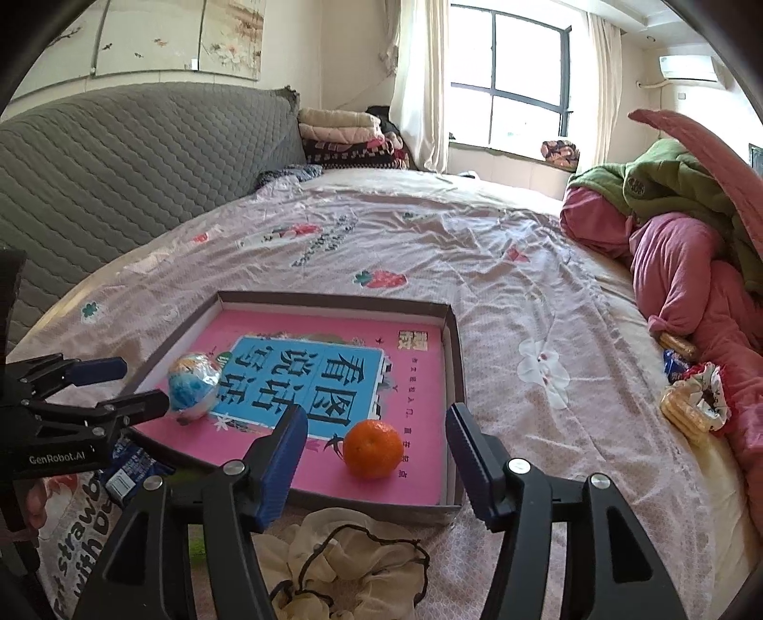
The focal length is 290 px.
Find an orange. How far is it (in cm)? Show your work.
Position in the image: (372, 450)
Edges: (342, 449), (403, 449)
Apparent size = 403 - 342 = 61 px
Actual size ≈ 3.9 cm
Distance = focal length * actual size / apparent size = 290 * 3.9 / 61 = 18.5 cm
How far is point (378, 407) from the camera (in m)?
0.236
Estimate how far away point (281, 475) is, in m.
0.082
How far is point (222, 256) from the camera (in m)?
0.482
